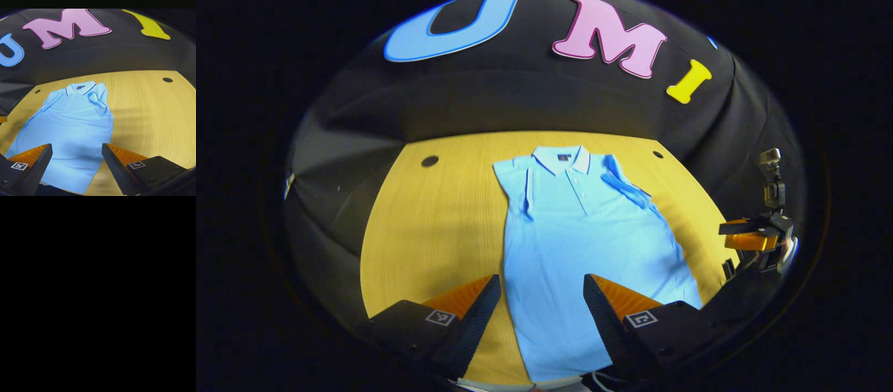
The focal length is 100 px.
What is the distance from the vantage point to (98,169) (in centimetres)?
21.7

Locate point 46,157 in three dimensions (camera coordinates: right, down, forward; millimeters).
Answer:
(-62, 86, 94)

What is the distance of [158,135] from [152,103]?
15.6cm

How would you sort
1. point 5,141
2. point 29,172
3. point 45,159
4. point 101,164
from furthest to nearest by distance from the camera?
point 5,141 → point 101,164 → point 45,159 → point 29,172

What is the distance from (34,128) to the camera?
381 millimetres

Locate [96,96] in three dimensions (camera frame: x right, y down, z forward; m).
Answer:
(-0.005, -0.008, 0.448)

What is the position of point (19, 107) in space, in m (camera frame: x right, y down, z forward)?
(-0.571, 0.070, 0.570)

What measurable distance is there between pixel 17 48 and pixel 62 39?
304mm

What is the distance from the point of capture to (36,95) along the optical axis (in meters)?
0.627

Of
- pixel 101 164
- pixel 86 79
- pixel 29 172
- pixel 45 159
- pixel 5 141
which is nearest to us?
pixel 29 172

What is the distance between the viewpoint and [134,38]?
0.420 metres

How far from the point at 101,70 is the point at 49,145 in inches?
23.48

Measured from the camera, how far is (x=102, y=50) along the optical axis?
1.658ft

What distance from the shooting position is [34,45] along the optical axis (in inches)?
16.92

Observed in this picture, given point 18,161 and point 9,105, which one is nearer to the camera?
point 18,161

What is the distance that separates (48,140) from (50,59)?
53.3cm

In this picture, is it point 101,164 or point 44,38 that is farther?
point 44,38

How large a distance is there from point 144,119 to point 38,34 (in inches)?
26.47

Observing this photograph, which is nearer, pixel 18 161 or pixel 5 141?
pixel 18 161

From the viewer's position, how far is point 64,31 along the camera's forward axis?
0.394m

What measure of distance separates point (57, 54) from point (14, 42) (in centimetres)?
30.8

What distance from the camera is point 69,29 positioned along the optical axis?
38.8 cm

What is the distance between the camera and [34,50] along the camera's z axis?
45.9 cm
